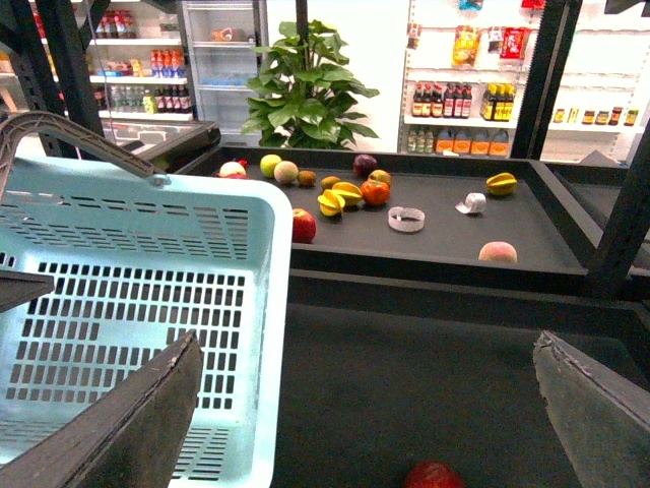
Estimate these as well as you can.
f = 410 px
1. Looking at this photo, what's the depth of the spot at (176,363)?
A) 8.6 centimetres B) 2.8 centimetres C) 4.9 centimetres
A
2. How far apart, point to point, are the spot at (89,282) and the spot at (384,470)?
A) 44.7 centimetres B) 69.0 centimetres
A
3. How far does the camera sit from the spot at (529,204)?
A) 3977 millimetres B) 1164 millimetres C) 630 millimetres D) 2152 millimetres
B
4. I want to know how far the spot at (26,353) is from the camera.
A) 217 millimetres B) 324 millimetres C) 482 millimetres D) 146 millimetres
C
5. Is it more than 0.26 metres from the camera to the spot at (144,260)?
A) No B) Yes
B
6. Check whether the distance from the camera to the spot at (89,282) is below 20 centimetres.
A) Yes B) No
B
